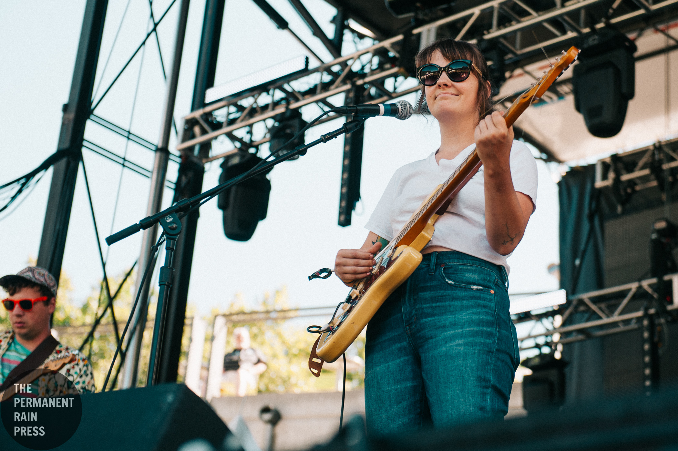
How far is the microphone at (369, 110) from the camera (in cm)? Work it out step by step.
Edges: (326, 112), (411, 104)
True span across the view ≈ 27.4 cm
Apparent span = √((411 - 326)² + (112 - 104)²) = 85 px
Focal length ≈ 670 px
Depth = focal length × true span / apparent span = 670 × 27.4 / 85 = 216.0 cm
